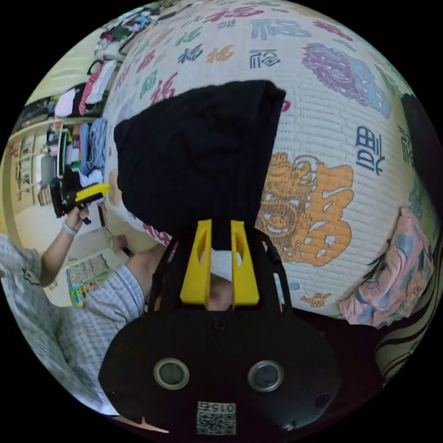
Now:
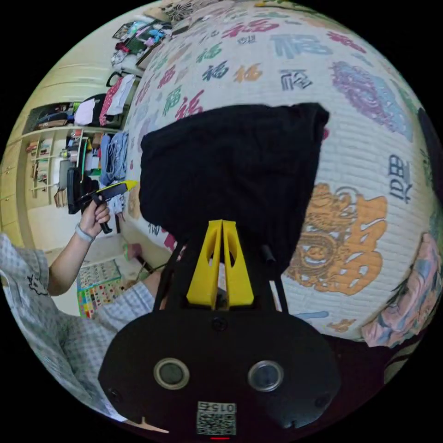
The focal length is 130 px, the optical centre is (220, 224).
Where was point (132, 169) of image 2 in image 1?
[111, 156]
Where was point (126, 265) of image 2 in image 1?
[113, 258]
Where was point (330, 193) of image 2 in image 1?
[288, 161]
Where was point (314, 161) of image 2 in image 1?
[271, 133]
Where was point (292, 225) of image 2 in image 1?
[251, 195]
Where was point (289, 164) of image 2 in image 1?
[247, 138]
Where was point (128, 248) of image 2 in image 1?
[114, 241]
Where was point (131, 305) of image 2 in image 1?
[115, 288]
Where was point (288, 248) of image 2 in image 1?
[250, 217]
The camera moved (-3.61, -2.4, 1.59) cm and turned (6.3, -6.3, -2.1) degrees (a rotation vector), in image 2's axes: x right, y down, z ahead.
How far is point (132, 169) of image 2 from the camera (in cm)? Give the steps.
In image 1: (111, 156)
Lens distortion: too large to triangulate
Estimated depth: about 49.9 cm
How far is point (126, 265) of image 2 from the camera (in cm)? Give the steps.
In image 1: (113, 258)
Lens distortion: too large to triangulate
Estimated depth: about 166.1 cm
